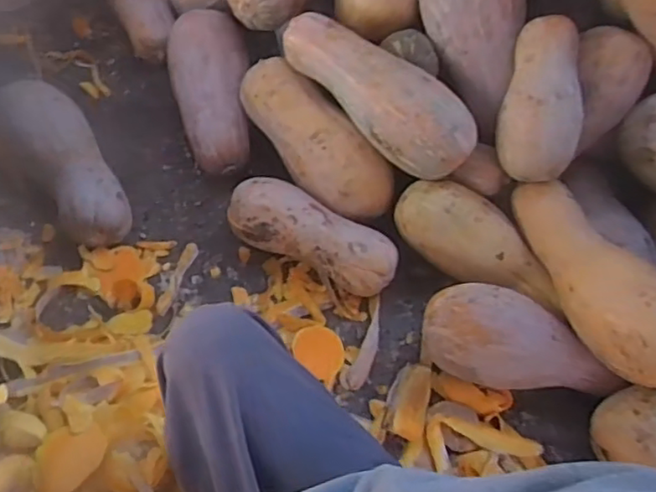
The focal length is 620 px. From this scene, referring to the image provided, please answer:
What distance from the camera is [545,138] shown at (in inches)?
40.89

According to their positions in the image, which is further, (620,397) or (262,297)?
(262,297)

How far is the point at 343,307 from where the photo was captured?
108.3 cm

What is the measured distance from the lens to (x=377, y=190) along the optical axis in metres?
1.10

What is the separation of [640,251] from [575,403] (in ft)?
0.88

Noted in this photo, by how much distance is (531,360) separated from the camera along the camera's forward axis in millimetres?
949

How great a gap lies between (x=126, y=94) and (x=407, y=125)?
2.157ft

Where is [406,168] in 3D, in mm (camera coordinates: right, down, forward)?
(129, -130, 1048)

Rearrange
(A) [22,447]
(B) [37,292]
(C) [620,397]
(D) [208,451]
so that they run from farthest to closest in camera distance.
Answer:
(B) [37,292] > (C) [620,397] > (A) [22,447] > (D) [208,451]

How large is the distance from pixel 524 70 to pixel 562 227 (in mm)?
271

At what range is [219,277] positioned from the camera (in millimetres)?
1080

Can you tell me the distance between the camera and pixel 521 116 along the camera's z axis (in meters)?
1.03

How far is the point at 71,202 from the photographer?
99.6 centimetres

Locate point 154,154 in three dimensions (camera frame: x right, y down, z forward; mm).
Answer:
(-350, -184, 1211)

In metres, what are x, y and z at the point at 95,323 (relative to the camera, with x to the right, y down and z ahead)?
(-0.381, 0.127, 0.979)

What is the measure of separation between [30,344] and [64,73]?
65.1cm

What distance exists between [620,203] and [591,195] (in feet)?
0.17

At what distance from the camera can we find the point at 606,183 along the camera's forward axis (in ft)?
3.90

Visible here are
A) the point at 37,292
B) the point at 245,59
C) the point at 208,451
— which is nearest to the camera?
the point at 208,451

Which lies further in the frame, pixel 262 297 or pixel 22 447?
pixel 262 297

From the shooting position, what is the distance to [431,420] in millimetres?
975

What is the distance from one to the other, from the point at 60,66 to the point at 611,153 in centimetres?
112.5

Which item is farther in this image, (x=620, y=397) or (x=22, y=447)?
(x=620, y=397)
